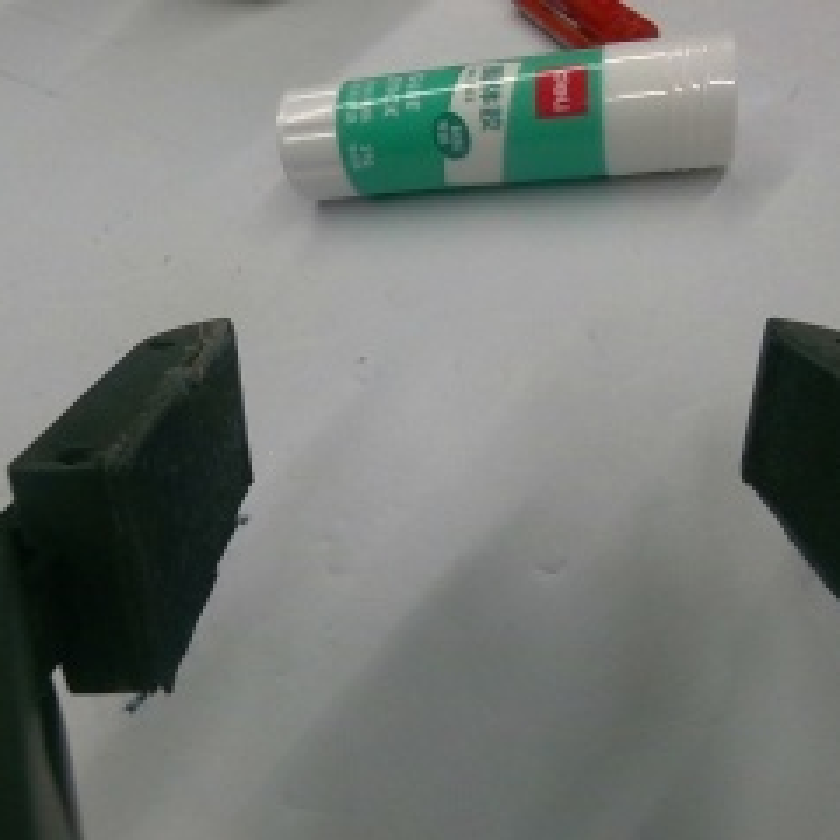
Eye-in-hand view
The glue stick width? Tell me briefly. Close to 0.024 m.
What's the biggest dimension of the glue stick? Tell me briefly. 0.095 m.
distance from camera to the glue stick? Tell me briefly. Estimated at 0.150 m.
